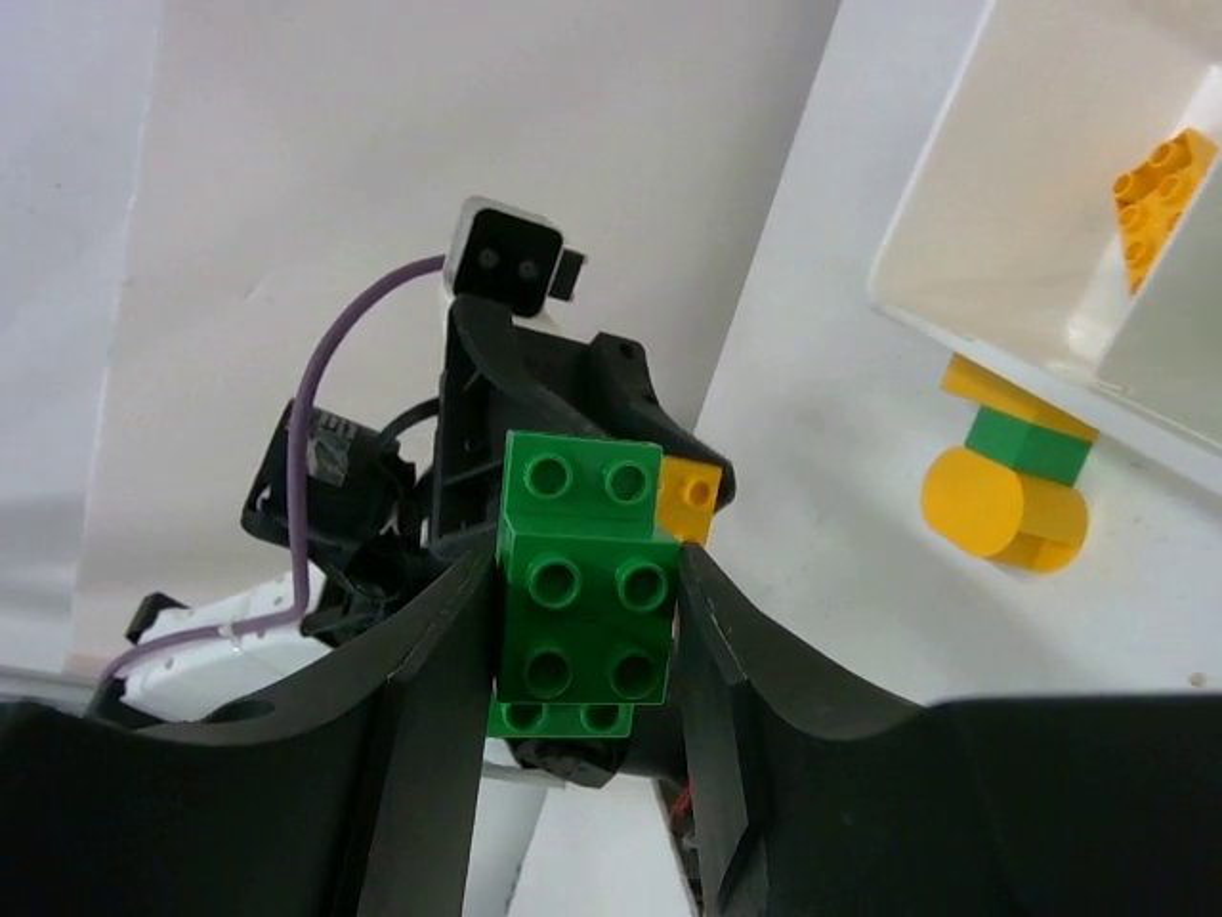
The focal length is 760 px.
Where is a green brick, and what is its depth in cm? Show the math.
Position in the image: (1016, 444)
Opposite edges: (1019, 471), (1034, 426)
Size in pixels = √((1034 − 1019)² + (471 − 426)²) = 47 px
Real size ≈ 1.8 cm
Depth = focal length × real size / size in pixels = 760 × 1.8 / 47 = 29.1 cm
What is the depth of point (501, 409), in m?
0.263
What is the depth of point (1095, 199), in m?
0.299
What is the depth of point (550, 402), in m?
0.237
